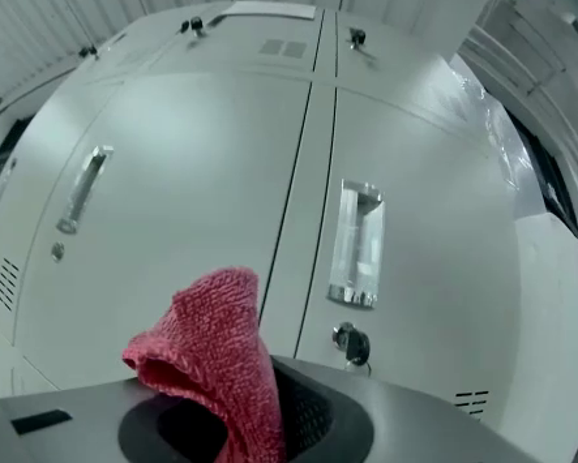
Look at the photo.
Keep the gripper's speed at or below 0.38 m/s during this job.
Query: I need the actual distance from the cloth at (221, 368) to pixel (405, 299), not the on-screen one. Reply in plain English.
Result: Somewhere around 162 millimetres.
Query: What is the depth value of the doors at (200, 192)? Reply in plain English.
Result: Roughly 164 millimetres from the viewpoint.
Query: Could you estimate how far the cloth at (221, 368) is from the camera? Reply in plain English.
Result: Maybe 46 millimetres.
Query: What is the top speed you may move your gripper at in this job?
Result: I may move my gripper at up to 0.38 m/s.
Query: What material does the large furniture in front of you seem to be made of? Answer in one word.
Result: Metal
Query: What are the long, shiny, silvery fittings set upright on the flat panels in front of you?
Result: They are door handles.
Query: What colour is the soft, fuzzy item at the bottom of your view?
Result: Pinkish red
